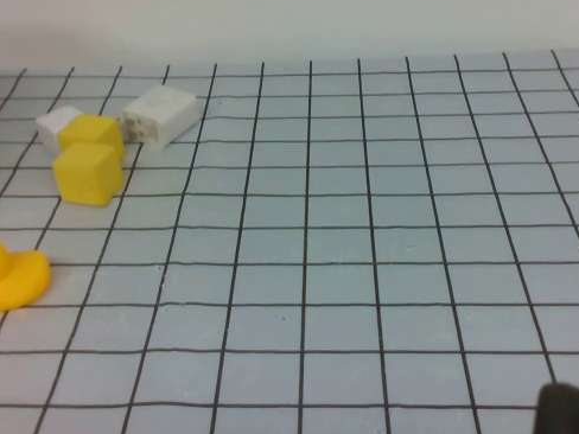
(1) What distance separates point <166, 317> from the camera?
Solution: 46.5 cm
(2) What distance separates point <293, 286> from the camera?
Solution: 48.0 cm
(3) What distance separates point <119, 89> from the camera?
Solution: 72.0 cm
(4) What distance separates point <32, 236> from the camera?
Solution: 53.9 cm
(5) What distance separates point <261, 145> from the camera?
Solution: 62.5 cm
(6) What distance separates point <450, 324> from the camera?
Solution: 44.8 cm
